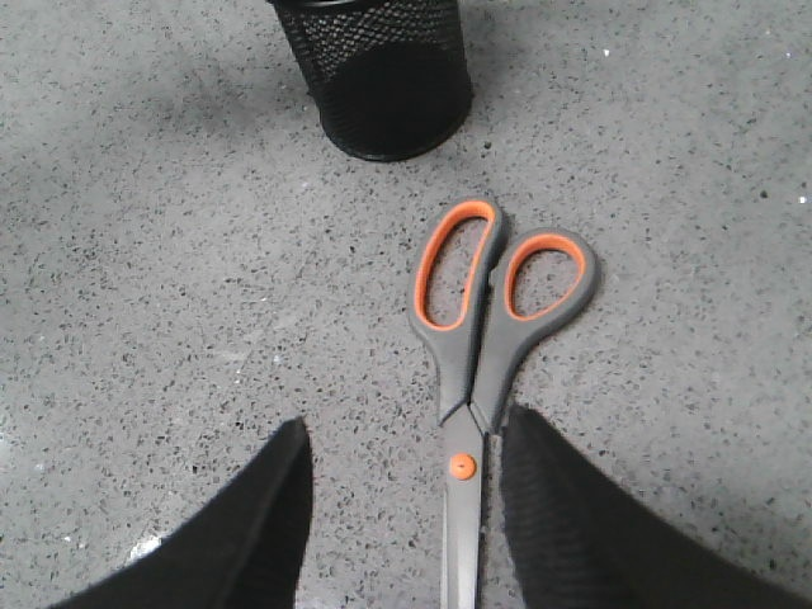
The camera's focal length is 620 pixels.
gripper to the cup at 382,70 move?? left right up down fwd back
(in inches)

Left 0.4in, up 2.6in, forward 7.6in

Does aligning the hand with the scissors at 472,382 involve moving right? Answer yes or no.

Yes

Please tell me the depth of the scissors at 472,382 as seen from the camera. (in inches)

9.8in

